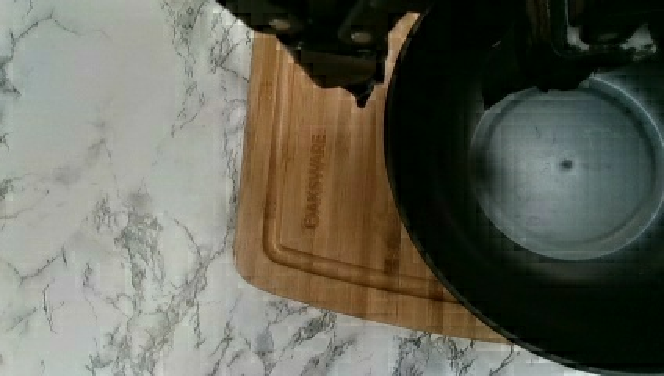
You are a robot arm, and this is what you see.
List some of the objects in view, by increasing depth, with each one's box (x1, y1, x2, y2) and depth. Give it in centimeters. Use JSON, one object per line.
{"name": "black pan", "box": [385, 2, 664, 374], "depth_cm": 23.5}
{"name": "wooden cutting board", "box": [235, 34, 504, 342], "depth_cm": 24.6}

